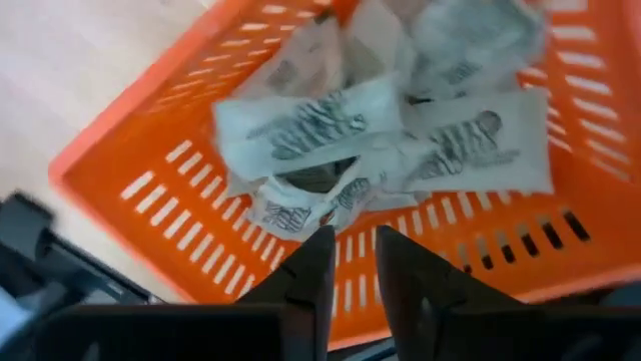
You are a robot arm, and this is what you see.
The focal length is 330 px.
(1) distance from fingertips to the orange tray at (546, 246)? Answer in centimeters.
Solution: ~6 cm
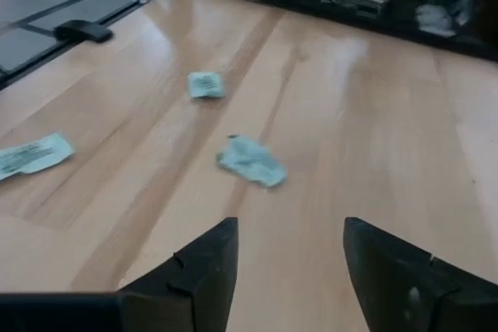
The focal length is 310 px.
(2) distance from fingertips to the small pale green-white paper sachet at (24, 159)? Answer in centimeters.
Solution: ~21 cm
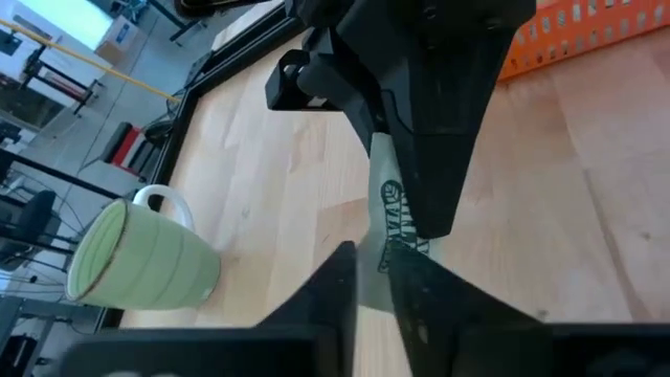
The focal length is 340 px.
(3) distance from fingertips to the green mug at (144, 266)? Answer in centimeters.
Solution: ~23 cm
